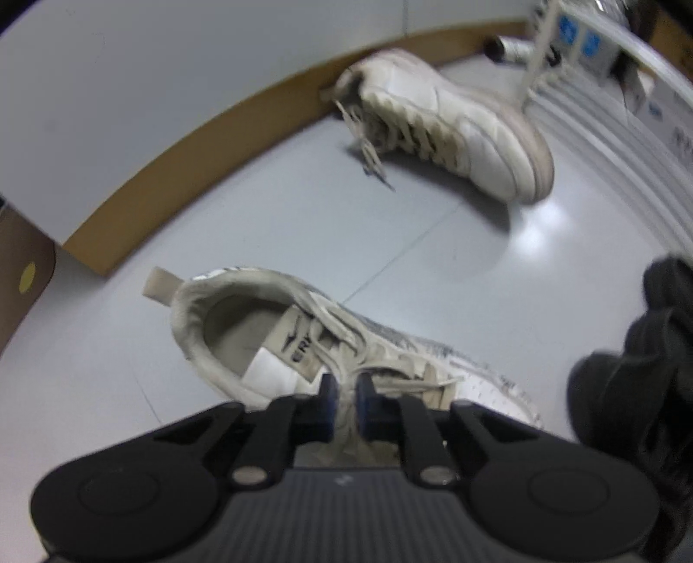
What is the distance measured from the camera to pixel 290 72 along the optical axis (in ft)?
0.91

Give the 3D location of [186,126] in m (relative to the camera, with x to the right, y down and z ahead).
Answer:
(-0.155, -0.175, 0.250)

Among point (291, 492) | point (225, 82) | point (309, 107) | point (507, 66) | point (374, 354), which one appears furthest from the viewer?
point (507, 66)

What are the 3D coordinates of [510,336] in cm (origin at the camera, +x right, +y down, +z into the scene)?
(14.8, 2.8, 25.8)

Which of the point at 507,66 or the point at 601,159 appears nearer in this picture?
the point at 601,159

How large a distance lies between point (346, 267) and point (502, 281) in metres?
0.15

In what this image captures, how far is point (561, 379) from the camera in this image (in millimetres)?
241

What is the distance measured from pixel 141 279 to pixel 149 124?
0.17 meters

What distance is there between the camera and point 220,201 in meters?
0.33

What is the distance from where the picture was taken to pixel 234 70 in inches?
9.24

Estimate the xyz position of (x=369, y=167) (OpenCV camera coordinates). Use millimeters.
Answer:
(27, -151, 330)

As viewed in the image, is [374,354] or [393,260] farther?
[393,260]

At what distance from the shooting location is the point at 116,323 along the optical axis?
0.28 meters

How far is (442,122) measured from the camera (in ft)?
0.81

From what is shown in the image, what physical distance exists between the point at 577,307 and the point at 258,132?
1.296 ft

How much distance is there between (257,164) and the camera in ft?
1.13

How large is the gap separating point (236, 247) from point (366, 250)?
0.422 ft

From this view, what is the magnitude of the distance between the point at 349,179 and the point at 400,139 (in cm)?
7.0

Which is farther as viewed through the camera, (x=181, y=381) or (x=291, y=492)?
(x=181, y=381)

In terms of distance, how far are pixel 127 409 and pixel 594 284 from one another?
49.9 cm

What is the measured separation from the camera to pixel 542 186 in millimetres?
221

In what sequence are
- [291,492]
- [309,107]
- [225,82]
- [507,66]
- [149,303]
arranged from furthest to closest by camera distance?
1. [507,66]
2. [309,107]
3. [149,303]
4. [225,82]
5. [291,492]

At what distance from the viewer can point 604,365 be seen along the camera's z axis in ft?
0.72
